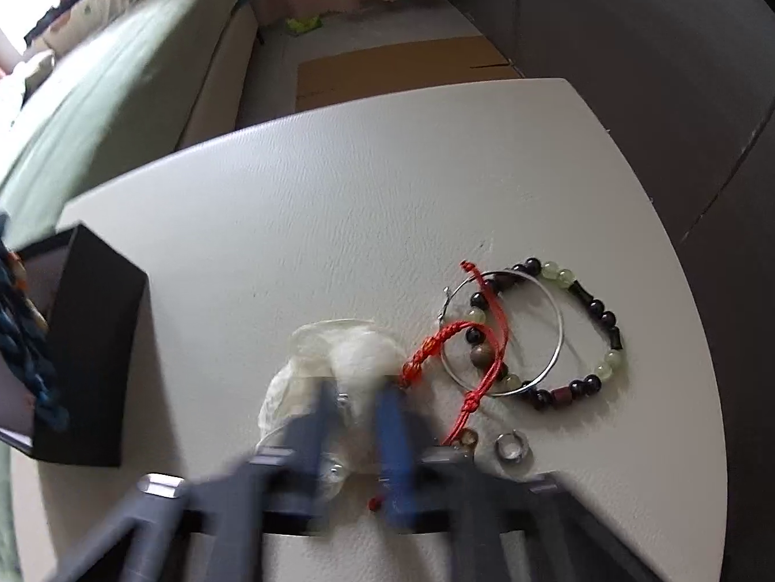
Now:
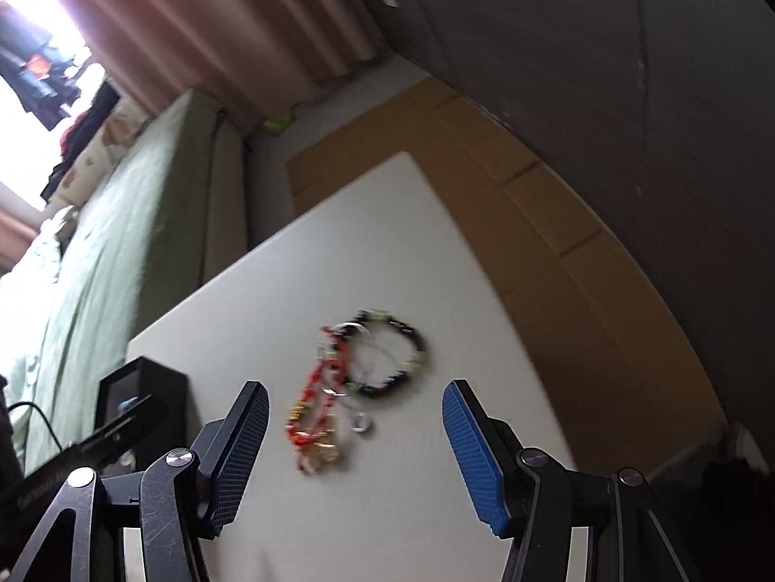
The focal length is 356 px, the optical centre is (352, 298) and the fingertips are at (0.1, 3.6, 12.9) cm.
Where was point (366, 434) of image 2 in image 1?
[516, 468]
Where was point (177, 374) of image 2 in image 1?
[132, 267]
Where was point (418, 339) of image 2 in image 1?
[615, 331]
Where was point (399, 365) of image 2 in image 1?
[586, 366]
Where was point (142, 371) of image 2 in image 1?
[76, 250]
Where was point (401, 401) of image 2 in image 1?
[580, 423]
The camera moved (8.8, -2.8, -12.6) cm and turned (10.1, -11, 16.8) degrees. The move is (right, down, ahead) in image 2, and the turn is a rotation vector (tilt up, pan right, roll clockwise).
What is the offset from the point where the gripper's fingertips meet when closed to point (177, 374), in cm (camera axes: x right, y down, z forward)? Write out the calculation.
In image 1: (132, 267)
Lens distortion: large, but it mostly cancels out here
Without the rotation = (132, 267) rotated by (-10.1, 11, -16.8) degrees = (223, 380)
Parallax in x = 223 - 177 = 46 px
Pixels from centre = 223 - 352 = -129 px
Depth = (focal length * move right - pixels from centre * move ahead) / parallax = (356 * 8.8 - (-129) * (-12.6)) / 46 = (3132.8 - 1625.4) / 46 = 1507.4 / 46 = 32.8 cm
Right of the camera ~ -18.0 cm
Down from the camera ~ 7.7 cm
Offset = (right, down, depth) - fingertips = (-18.0, 7.7, 32.8) - (0.1, 3.6, 12.9) = (-18.1, 4.1, 19.9) cm
Between the fingers? no
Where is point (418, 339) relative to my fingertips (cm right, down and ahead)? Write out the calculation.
In image 1: (615, 331)
Lens distortion: too large to triangulate
Depth by eye ~ 21.7 cm
Right of the camera = (x - centre x) * depth / focal length = (418 - 352) * 21.7 / 356 = 4.0 cm
Down from the camera = (y - centre y) * depth / focal length = (339 - 298) * 21.7 / 356 = 2.5 cm
Offset = (right, down, depth) - fingertips = (4.0, 2.5, 21.7) - (0.1, 3.6, 12.9) = (3.9, -1.1, 8.8) cm
Between the fingers? no
